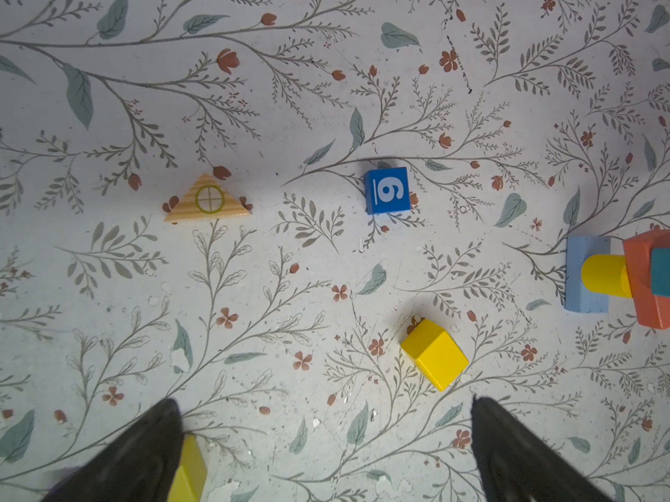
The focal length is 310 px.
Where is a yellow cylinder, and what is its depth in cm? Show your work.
Location: (603, 276)
Edges: (606, 293), (607, 255)
Apparent size = √((607 - 606)² + (293 - 255)²) = 38 px
Actual size ≈ 2.8 cm
Depth = focal length · actual size / apparent size = 310 · 2.8 / 38 = 22.8 cm
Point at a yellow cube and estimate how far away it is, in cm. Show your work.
Location: (430, 345)
Edges: (418, 368), (451, 338)
Apparent size = √((451 - 418)² + (368 - 338)²) = 45 px
Actual size ≈ 3.1 cm
Depth = focal length · actual size / apparent size = 310 · 3.1 / 45 = 21.4 cm
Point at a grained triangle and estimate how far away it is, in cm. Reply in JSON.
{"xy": [207, 202], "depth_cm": 20.5}
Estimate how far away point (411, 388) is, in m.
0.25
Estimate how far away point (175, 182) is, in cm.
21.5
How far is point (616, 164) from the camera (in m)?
0.28
